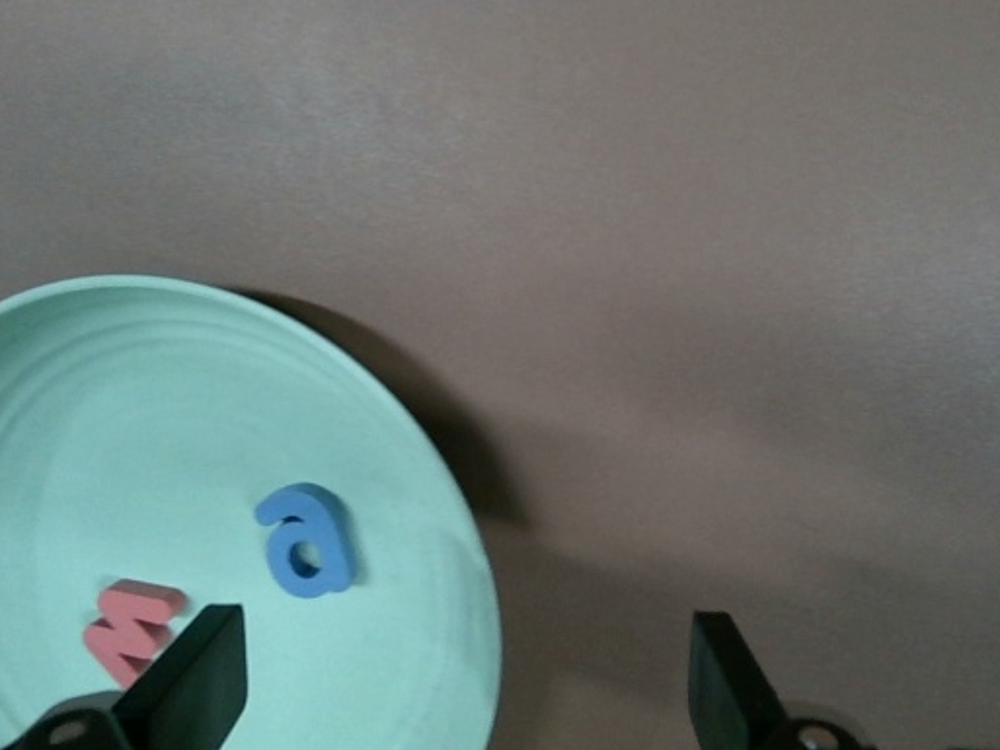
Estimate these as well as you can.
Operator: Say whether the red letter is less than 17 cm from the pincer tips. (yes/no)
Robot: Yes.
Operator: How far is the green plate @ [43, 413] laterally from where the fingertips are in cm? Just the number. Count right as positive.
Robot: -13.7
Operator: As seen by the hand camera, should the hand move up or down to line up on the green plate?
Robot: up
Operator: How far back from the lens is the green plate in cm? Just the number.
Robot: 23.4
